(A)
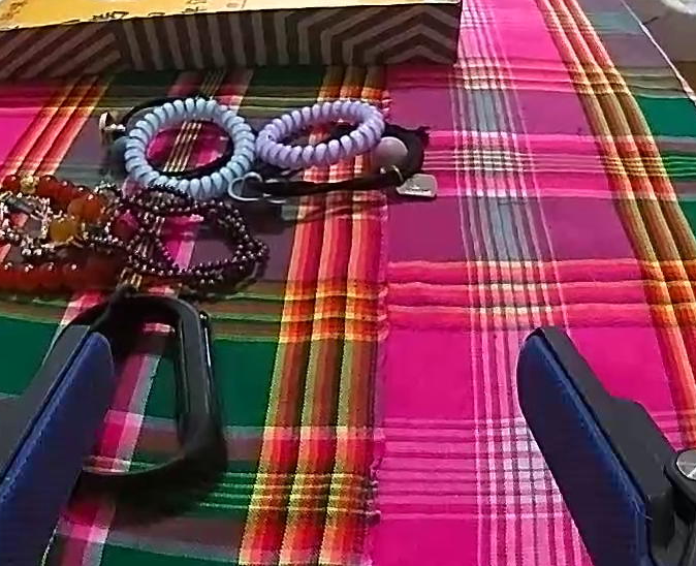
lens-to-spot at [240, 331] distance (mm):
204
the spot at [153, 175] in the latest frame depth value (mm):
239
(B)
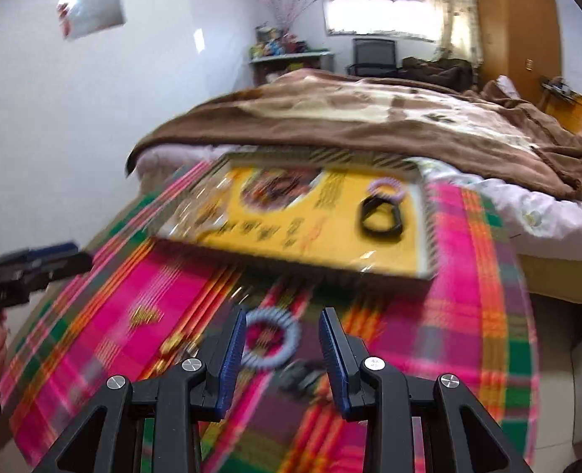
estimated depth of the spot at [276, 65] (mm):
2168
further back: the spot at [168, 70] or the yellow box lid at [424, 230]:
spot at [168, 70]
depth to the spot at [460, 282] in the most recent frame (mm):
217
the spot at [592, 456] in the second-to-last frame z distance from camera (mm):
87
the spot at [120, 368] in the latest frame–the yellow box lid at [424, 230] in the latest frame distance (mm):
350
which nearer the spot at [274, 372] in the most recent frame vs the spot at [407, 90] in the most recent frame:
spot at [274, 372] in the most recent frame
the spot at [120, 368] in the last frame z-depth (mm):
179
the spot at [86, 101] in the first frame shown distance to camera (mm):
295
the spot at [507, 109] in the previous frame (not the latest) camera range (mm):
285
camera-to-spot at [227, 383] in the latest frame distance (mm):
72
